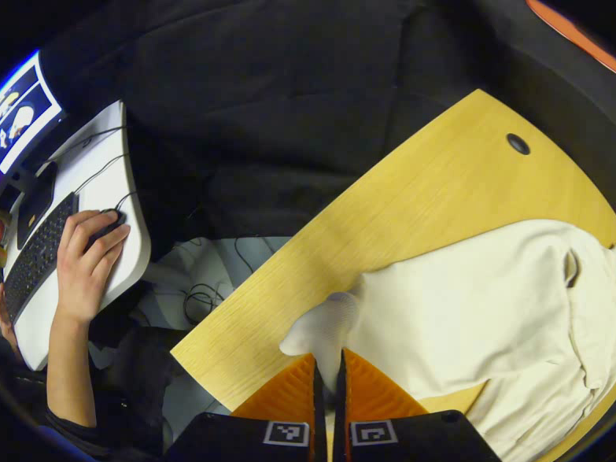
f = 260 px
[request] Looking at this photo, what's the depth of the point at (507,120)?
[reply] About 34.0 centimeters.
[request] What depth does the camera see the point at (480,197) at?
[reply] The camera is 27.5 centimeters from the point at (480,197).
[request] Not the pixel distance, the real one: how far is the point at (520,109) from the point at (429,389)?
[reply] I'd say 62.1 centimeters.
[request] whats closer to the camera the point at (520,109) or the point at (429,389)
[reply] The point at (429,389) is in front.
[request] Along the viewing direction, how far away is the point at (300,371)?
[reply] I'd say 11.1 centimeters.
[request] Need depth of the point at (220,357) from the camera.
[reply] It's 22.1 centimeters away.
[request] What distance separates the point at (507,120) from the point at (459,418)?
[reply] Just about 56.3 centimeters.
